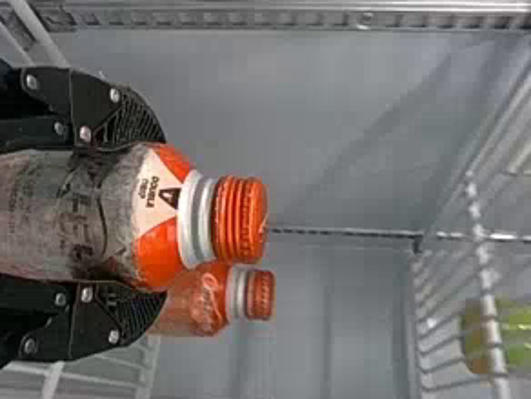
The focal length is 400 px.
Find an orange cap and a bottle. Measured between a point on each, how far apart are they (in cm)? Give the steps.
Orange cap: at (239, 221), depth ≈ 16.3 cm
Bottle: at (120, 217), depth ≈ 14.9 cm
Gap in the image plane ≈ 4.3 cm
Depth gap = 16.3 − 14.9 = 1.4 cm
Distance = √(gap in the image plane² + depth gap²) = √(4.3² + 1.4²) = 4.5 cm
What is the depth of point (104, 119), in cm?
14.1
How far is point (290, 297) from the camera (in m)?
0.456
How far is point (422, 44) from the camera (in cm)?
22.3
